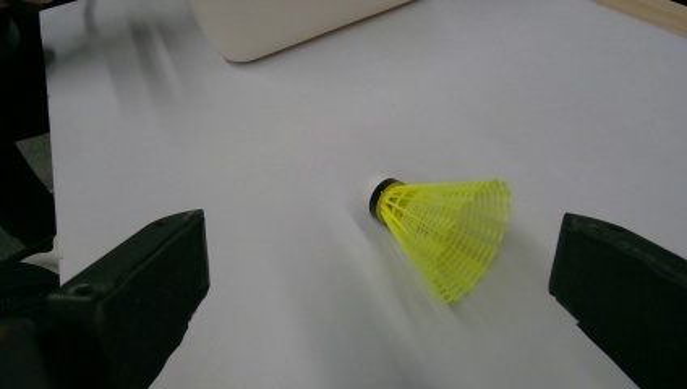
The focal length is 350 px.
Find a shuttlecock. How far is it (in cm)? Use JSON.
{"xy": [446, 221], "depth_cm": 15.2}
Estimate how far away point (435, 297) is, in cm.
18.5
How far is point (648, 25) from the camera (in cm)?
30.6
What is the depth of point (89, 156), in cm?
28.1
